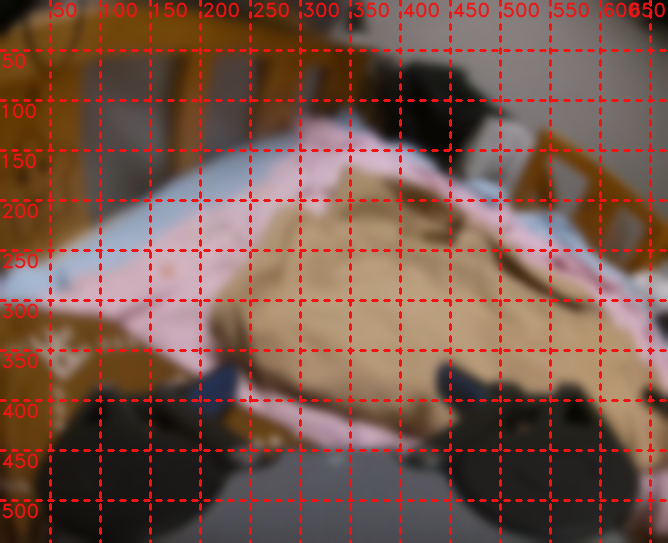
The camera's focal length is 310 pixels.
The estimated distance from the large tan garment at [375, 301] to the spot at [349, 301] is 21 mm.
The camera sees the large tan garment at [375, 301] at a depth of 233 mm.
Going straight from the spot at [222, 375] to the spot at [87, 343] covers 98 mm.
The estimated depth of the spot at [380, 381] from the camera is 176 mm.
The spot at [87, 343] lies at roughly 132 mm from the camera.
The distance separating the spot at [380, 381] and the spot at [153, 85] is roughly 381 mm.
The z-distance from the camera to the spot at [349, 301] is 227 mm.
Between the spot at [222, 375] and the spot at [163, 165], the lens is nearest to the spot at [222, 375].
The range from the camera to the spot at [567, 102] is 1446 mm.
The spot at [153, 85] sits 248 mm from the camera.
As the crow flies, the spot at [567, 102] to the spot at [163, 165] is 2459 mm.
